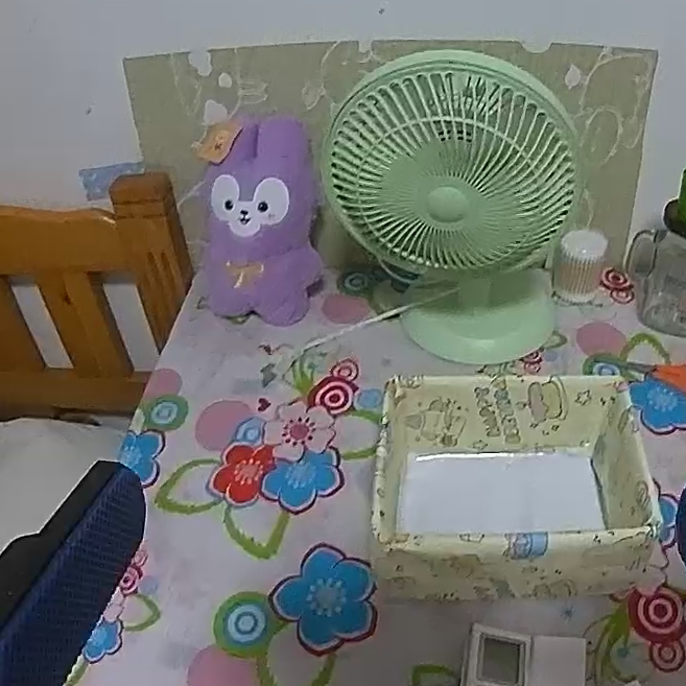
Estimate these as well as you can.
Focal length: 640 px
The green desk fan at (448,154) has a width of 21.0 cm.
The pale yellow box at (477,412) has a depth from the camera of 52.5 cm.
